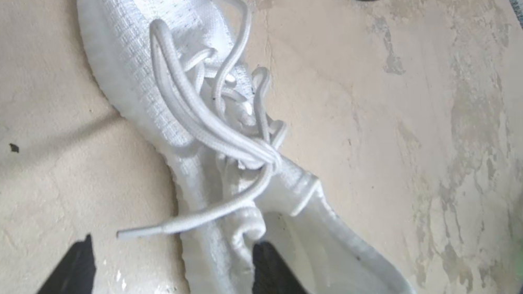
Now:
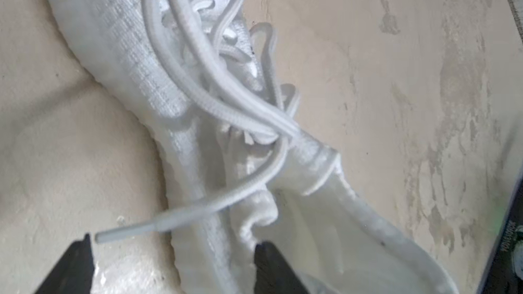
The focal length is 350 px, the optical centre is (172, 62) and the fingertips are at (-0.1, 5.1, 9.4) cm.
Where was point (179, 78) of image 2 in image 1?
[181, 117]
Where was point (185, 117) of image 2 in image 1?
[191, 146]
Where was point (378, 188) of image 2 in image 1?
[384, 222]
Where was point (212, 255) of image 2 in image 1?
[215, 265]
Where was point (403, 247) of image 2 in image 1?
[375, 261]
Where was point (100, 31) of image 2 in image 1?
[124, 76]
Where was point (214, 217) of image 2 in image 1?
[215, 230]
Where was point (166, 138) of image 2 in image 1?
[176, 163]
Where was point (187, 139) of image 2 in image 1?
[193, 164]
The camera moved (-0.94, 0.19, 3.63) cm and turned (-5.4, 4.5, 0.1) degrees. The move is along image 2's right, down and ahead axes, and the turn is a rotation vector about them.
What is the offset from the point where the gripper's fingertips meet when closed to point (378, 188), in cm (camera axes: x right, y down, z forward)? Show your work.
In image 1: (384, 222)
Lens distortion: small
With the camera's turn undone = (384, 222) rotated by (5.4, -4.5, -0.1) degrees = (342, 178)
Disparity in x = 342 - 378 = -36 px
Pixels from centre = 342 - 172 = 170 px
Depth = (focal length · move right - pixels from centre · move ahead) / disparity = (350 · (-0.94) - 170 · 3.63) / (-36) = (-329 - 617.1) / (-36) = -946.1 / (-36) = 26.3 cm
Right of the camera ≈ 15.6 cm
Down from the camera ≈ 8.9 cm
From the fingertips = (right, down, depth) - fingertips = (15.6, 8.9, 26.3) - (-0.1, 5.1, 9.4) = (15.7, 3.8, 16.9) cm
Is that point where the fingertips would close? no
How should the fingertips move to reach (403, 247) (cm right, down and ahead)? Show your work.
In image 1: (375, 261)
Lens distortion: small
With the camera's turn undone = (375, 261) rotated by (5.4, -4.5, -0.1) degrees = (332, 212)
Disparity in x = 332 - 403 = -71 px
Pixels from centre = 332 - 172 = 160 px
Depth = (focal length · move right - pixels from centre · move ahead) / disparity = (350 · (-0.94) - 160 · 3.63) / (-71) = (-329 - 580.8) / (-71) = -909.8 / (-71) = 12.8 cm
Right of the camera ≈ 8.5 cm
Down from the camera ≈ 6.4 cm
From the fingertips = (right, down, depth) - fingertips = (8.5, 6.4, 12.8) - (-0.1, 5.1, 9.4) = (8.6, 1.3, 3.4) cm
Is that point where the fingertips would close? no
